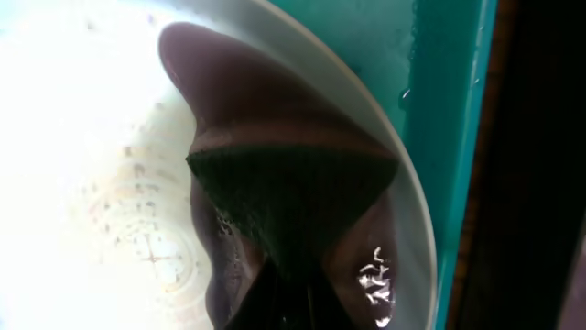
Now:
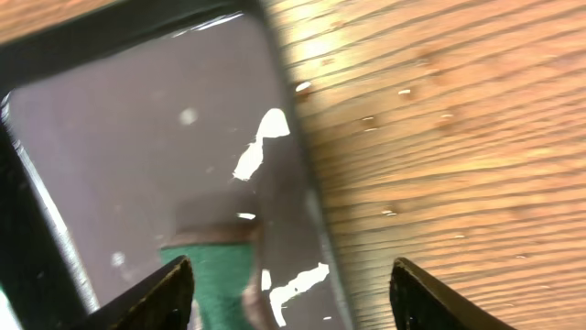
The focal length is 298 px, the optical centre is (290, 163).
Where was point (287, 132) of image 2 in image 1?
out of view
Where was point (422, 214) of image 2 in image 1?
out of view
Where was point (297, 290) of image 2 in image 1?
out of view
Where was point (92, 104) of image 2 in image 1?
out of view
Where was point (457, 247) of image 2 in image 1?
out of view
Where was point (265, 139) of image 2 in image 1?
out of view
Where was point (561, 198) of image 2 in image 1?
out of view
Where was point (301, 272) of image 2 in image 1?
out of view
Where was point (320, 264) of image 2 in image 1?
out of view
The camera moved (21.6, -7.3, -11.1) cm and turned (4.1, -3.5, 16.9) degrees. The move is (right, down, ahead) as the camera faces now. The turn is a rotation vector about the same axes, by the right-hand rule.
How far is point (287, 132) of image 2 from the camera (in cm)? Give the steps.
In image 1: out of view, so can't triangulate
Depth by eye ≈ 17.4 cm
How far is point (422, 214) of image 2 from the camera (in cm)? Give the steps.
In image 1: out of view, so can't triangulate
Depth by eye ≈ 18.0 cm
